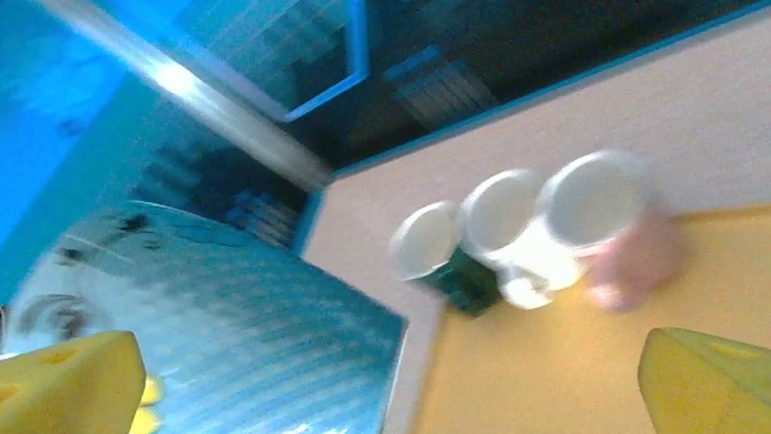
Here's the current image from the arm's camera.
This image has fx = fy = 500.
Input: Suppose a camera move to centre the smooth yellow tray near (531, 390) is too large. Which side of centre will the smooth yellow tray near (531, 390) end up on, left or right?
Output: left
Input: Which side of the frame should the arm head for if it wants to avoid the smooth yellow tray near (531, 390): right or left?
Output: left
